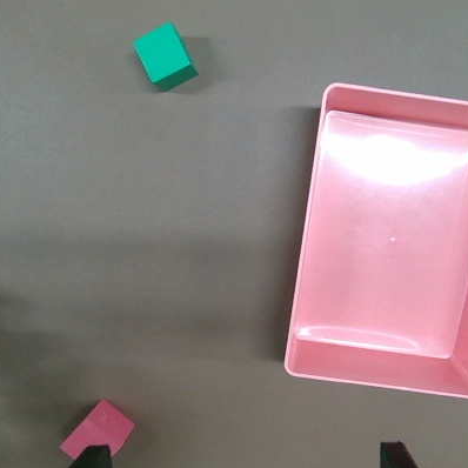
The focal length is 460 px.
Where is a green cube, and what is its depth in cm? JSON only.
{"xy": [162, 53], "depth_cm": 50.7}
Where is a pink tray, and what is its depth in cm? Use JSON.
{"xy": [427, 182], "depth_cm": 57.4}
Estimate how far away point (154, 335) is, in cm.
63.3
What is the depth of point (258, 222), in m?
0.594
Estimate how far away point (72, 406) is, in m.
0.662
